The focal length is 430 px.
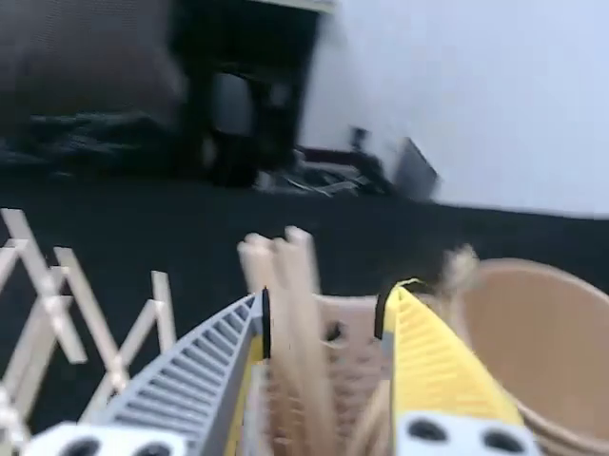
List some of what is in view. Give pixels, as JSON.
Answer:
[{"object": "cup", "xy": [538, 328]}, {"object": "standing chopsticks", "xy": [297, 304]}]

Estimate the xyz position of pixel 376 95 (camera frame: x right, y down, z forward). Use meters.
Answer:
(0.366, -0.565, 1.928)

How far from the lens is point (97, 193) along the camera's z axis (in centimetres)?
44.0

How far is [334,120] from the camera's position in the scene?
2031 mm

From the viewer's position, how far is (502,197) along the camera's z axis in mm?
1169

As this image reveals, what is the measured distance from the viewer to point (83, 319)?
330 millimetres

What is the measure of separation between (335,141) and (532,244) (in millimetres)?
1622

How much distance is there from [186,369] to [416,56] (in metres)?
1.703

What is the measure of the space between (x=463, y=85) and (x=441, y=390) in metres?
1.412

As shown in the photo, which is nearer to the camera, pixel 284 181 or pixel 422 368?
pixel 422 368

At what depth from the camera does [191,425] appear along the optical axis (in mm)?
79

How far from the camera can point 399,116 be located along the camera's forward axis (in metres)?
1.762

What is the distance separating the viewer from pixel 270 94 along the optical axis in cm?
185.3

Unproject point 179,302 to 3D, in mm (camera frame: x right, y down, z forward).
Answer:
(-95, 66, 358)

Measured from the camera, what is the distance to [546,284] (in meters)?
0.186

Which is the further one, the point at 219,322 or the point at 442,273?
the point at 442,273

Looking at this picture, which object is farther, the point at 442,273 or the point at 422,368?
the point at 442,273
